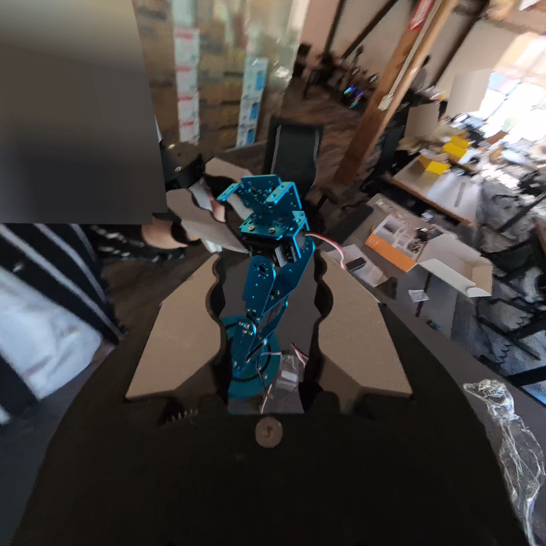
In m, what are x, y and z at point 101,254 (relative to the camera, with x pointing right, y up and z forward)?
(-0.281, 0.030, 0.376)

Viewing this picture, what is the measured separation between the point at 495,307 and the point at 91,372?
3465 millimetres

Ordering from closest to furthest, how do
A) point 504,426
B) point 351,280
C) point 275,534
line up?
1. point 275,534
2. point 351,280
3. point 504,426

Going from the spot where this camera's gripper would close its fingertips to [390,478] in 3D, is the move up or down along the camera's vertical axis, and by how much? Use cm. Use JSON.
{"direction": "down", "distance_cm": 5.2}

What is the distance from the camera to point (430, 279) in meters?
1.32

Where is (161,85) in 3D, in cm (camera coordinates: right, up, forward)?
(-103.1, 172.6, 211.1)

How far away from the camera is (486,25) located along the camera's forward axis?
4998mm

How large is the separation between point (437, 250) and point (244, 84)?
294.6cm

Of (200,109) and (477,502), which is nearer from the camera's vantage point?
(477,502)

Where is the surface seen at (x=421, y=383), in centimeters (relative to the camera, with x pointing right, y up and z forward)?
(4.1, -3.1, 6.4)

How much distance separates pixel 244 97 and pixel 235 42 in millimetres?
569

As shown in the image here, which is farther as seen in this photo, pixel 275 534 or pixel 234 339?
pixel 234 339

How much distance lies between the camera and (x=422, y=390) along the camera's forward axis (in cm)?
6.2

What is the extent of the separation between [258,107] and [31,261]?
3.77 m

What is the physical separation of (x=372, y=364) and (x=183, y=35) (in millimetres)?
2984

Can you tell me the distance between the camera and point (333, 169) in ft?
12.63

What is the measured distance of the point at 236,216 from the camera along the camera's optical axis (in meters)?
2.45

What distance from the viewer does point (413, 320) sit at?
1.924 ft

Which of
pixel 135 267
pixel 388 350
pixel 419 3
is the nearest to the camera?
pixel 388 350

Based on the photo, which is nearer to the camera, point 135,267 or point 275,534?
point 275,534

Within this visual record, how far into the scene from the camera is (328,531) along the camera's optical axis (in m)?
0.04

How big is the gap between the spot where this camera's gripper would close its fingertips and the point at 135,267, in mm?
1836

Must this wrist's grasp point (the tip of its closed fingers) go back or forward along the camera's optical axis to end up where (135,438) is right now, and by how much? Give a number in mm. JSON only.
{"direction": "back", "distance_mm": 101}

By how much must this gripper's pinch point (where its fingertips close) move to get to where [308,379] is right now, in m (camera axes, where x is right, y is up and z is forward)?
(0.066, -0.208, 0.266)

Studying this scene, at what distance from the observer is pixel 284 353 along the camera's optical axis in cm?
44.2

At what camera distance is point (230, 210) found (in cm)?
26.0

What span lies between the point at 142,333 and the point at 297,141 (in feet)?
6.35
